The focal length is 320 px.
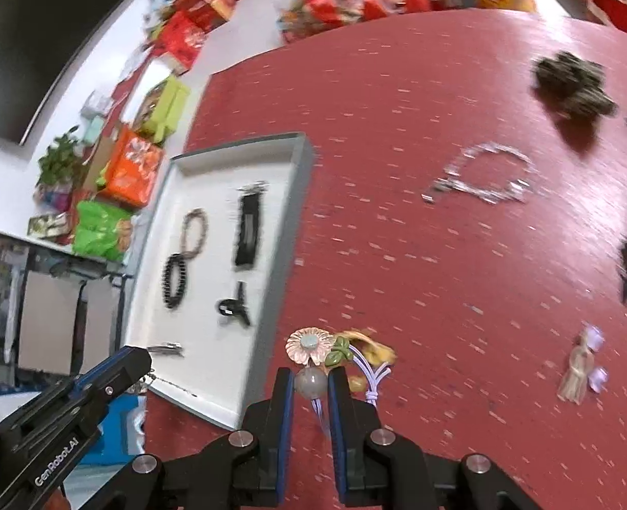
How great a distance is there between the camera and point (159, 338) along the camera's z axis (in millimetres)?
350

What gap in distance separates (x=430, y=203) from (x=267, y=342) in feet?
0.621

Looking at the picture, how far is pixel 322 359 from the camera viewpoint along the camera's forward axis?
12.2 centimetres

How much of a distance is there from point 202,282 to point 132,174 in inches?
52.91

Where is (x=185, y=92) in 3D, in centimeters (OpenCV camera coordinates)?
(-74.7, -100.1, 160.3)

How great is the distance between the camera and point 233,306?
0.293 metres

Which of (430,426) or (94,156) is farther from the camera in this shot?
(94,156)

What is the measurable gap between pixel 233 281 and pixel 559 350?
0.309m

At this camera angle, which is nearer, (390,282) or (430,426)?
(430,426)

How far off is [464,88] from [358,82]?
0.125 metres

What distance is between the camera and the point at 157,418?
0.324m

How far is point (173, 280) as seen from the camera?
0.362m

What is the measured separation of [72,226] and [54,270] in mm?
336

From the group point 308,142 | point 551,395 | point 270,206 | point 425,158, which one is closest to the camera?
point 551,395

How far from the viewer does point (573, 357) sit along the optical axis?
17.0 cm

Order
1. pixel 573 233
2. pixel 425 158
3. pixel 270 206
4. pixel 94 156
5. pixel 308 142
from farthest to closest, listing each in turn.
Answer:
1. pixel 94 156
2. pixel 270 206
3. pixel 308 142
4. pixel 425 158
5. pixel 573 233

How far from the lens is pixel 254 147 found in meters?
0.337

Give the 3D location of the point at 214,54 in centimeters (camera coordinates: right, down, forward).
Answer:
(-62.7, -135.0, 170.0)

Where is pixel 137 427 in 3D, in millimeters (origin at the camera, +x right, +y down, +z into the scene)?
(-741, 691, 1012)

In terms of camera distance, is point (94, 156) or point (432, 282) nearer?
point (432, 282)

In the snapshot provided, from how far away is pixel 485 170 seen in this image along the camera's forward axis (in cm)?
24.4

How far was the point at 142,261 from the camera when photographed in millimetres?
362
